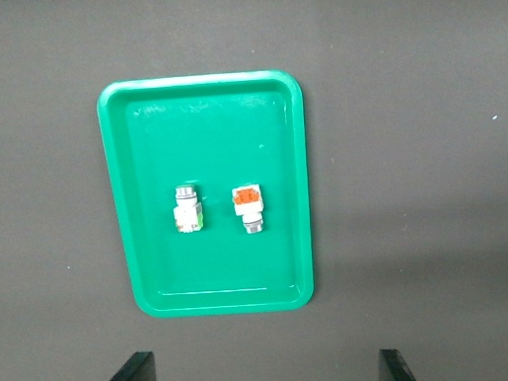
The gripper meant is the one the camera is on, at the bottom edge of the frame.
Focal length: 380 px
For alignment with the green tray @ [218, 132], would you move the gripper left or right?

Left

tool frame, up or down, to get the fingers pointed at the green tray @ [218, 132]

Up

